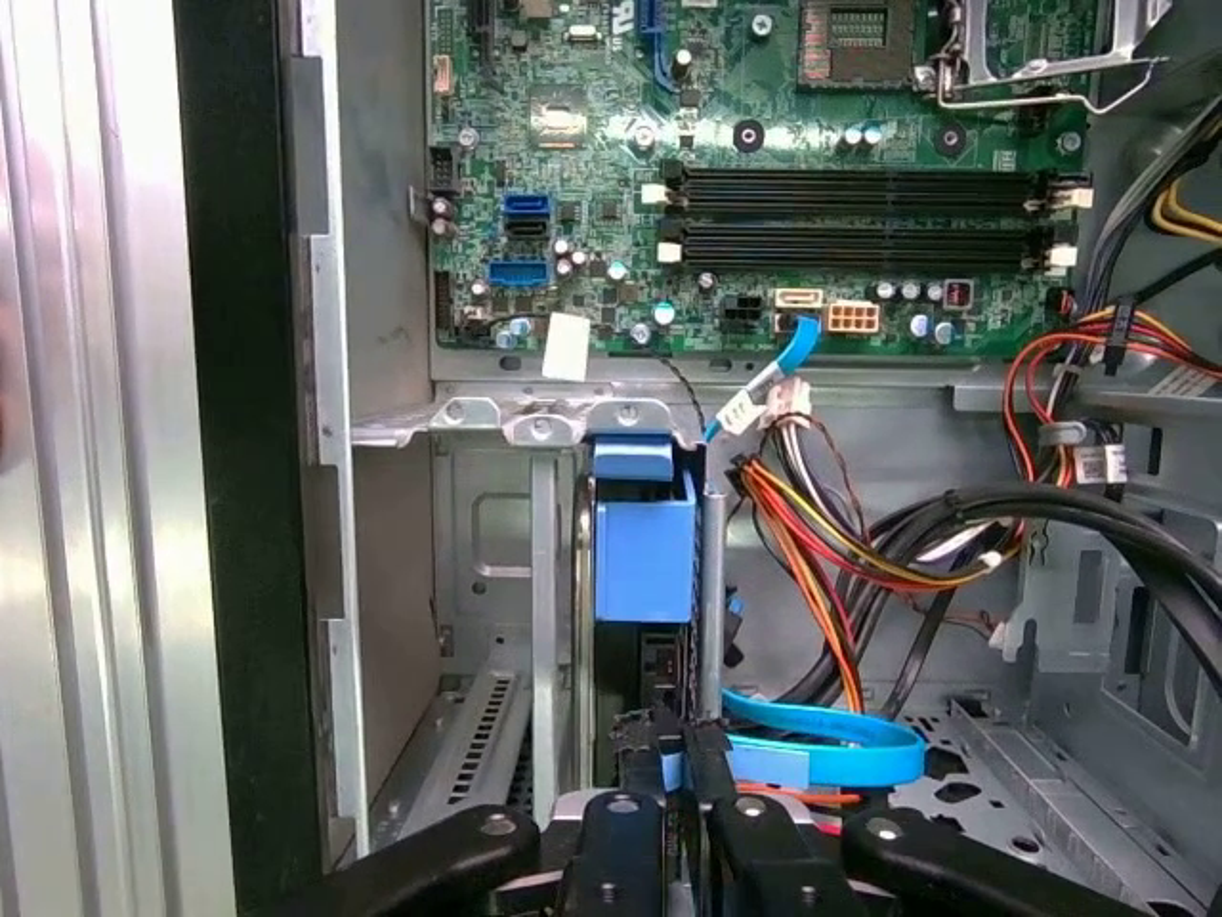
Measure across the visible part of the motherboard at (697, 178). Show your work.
Physical size ≈ 23.8 cm
Edge pixels: (430, 178), (1085, 178)
Size in pixels = 1085 − 430 = 655 px
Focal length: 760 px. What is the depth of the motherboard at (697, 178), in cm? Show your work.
Distance from the camera = focal length × physical size ÷ size in pixels = 760 × 23.8 ÷ 655 = 27.6 cm
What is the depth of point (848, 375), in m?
0.30
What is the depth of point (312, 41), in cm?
13.8
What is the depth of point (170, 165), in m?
0.31
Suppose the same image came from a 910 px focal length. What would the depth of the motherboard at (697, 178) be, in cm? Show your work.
Distance from the camera = focal length × physical size ÷ size in pixels = 910 × 23.8 ÷ 655 = 33.1 cm
